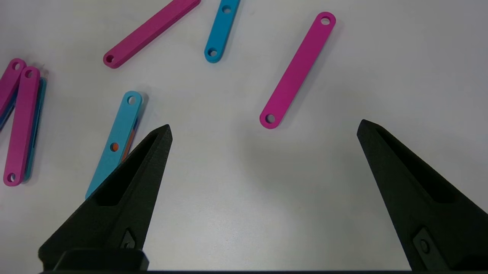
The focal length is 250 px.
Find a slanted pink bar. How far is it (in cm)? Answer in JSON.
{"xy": [17, 152], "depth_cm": 25.6}
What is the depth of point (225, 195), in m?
0.24
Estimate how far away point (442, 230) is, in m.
0.07
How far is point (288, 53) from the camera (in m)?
0.25
